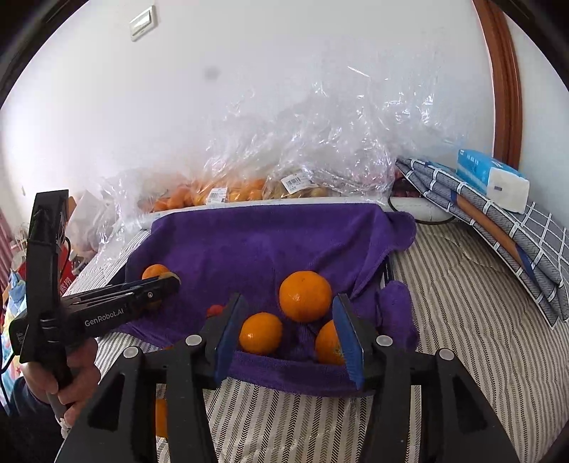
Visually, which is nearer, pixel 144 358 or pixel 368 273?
pixel 144 358

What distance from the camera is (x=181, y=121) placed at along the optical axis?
1.339 feet

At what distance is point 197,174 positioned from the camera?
0.46 metres

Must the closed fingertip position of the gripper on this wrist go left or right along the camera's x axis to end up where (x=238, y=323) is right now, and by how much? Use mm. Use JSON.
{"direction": "left", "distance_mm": 25}

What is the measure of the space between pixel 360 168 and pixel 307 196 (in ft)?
0.31

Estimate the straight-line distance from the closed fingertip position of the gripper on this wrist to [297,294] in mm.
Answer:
34

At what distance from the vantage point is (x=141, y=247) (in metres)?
0.28

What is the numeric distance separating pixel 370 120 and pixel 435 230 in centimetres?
17.1

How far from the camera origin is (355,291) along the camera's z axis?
7.13 inches

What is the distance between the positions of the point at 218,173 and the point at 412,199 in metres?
0.36

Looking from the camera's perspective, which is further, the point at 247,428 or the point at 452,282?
the point at 452,282

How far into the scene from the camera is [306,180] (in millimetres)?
351

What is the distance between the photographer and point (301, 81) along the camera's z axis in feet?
1.09

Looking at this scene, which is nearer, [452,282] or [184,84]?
[452,282]

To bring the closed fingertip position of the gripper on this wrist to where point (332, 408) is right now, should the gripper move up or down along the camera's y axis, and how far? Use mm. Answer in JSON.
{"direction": "down", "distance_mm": 77}

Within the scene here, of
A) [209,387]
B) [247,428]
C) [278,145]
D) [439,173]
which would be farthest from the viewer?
[278,145]

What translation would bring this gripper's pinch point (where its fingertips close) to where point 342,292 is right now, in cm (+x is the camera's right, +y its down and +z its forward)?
(4.7, 0.8, 5.9)

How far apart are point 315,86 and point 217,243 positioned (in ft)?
1.06

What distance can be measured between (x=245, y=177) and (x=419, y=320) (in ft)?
1.19

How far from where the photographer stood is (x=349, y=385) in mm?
107

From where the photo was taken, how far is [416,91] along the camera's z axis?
0.792ft

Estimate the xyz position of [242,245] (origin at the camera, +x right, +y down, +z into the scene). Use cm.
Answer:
(-6.0, 0.4, 28.3)

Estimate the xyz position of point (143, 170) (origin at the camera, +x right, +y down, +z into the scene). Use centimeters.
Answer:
(-31.3, -15.6, 38.1)

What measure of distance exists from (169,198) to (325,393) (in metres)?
0.47

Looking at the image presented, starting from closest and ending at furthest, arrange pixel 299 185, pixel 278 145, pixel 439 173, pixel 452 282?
pixel 452 282 → pixel 439 173 → pixel 299 185 → pixel 278 145

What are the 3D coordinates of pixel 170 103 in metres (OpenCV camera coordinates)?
(-0.278, -0.325, 0.383)

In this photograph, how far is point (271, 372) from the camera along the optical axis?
12.2 cm
